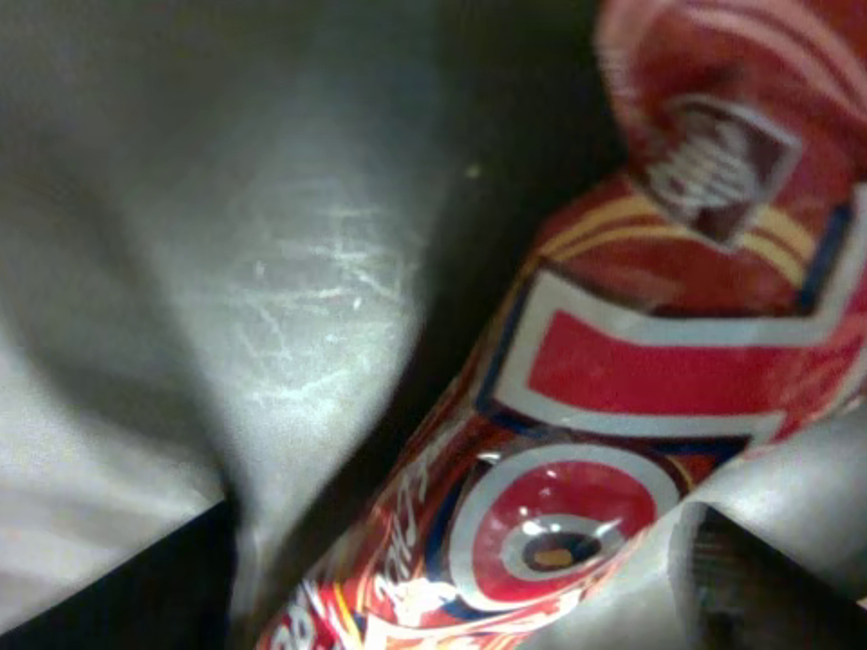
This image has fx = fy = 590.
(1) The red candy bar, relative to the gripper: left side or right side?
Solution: Right.
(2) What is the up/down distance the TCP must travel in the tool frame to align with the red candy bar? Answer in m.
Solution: 0.054m up.
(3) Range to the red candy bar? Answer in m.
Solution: Around 0.053m.
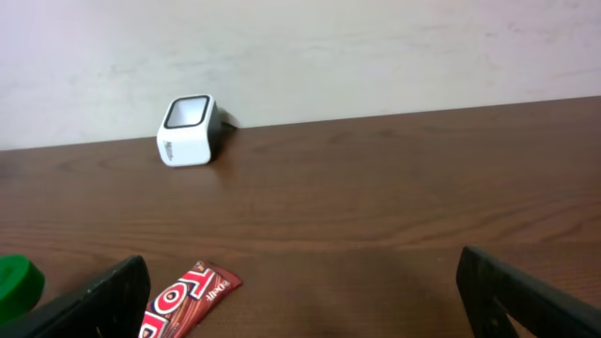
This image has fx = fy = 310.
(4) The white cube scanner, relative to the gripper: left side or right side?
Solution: Left.
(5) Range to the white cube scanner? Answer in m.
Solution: Around 0.473m.
